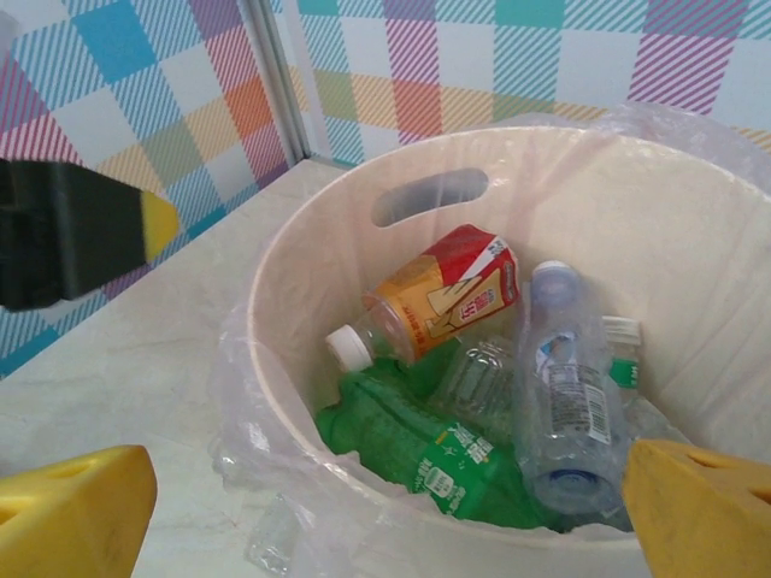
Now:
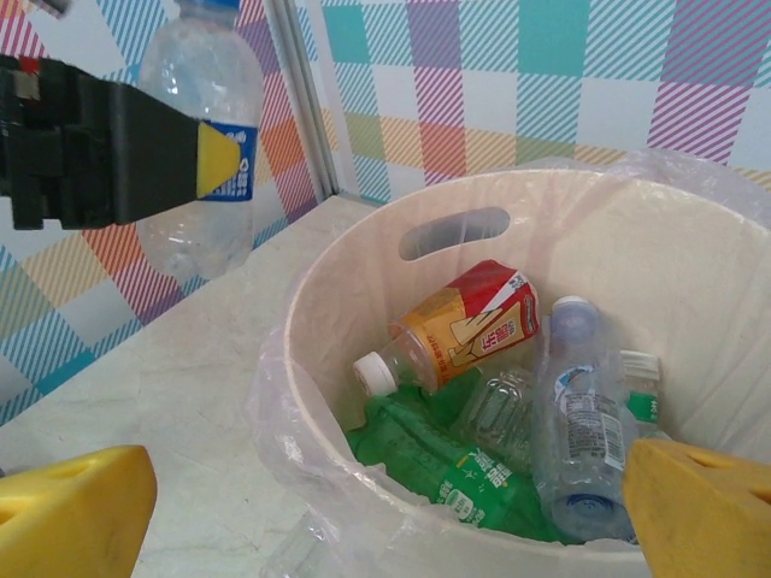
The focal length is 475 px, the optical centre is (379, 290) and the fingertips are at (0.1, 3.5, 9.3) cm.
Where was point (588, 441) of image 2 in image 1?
[572, 414]
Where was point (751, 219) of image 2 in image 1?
[741, 177]
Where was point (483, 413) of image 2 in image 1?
[462, 384]
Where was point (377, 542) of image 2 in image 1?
[352, 535]
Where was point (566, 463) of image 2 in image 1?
[549, 437]
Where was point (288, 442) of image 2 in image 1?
[253, 430]
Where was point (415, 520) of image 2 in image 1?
[390, 514]
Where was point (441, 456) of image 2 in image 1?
[420, 433]
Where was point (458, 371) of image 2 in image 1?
[436, 342]
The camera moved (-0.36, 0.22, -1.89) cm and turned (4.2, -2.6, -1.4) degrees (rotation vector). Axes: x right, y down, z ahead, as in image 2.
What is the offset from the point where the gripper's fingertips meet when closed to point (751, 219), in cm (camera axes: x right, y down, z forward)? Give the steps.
Same point in image 1: (741, 177)
Lens distortion: small
With the camera's turn undone = (741, 177) rotated by (-4.2, 2.6, 1.4) degrees = (773, 219)
Parallax in x = 773 - 751 = 22 px
Pixels from centre = 773 - 379 = 394 px
Depth = (focal length * move right - pixels from centre * move ahead) / parallax = (475 * (-0.36) - 394 * (-1.89)) / 22 = (-171 - (-744.66)) / 22 = 573.66 / 22 = 26.1 cm
Right of the camera ~ 20.7 cm
Down from the camera ~ -4.0 cm
Offset = (right, down, depth) - fingertips = (20.7, -4.0, 26.1) - (0.1, 3.5, 9.3) = (20.6, -7.5, 16.8) cm
Between the fingers? no
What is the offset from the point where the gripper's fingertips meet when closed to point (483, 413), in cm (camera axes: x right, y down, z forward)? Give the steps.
Same point in image 1: (462, 384)
Lens distortion: small
With the camera's turn undone = (462, 384) rotated by (-4.2, 2.6, 1.4) degrees = (483, 424)
Parallax in y = 424 - 413 = 11 px
Pixels from centre = 424 - 290 = 134 px
Depth = (focal length * move down - pixels from centre * move ahead) / parallax = (475 * 0.22 - 134 * (-1.89)) / 11 = (104.5 - (-253.26)) / 11 = 357.76 / 11 = 32.5 cm
Right of the camera = (x - centre x) * depth / focal length = (483 - 379) * 32.5 / 475 = 7.1 cm
Down from the camera = (y - centre y) * depth / focal length = (413 - 290) * 32.5 / 475 = 8.4 cm
Offset = (right, down, depth) - fingertips = (7.1, 8.4, 32.5) - (0.1, 3.5, 9.3) = (7.0, 4.9, 23.2) cm
Between the fingers? no
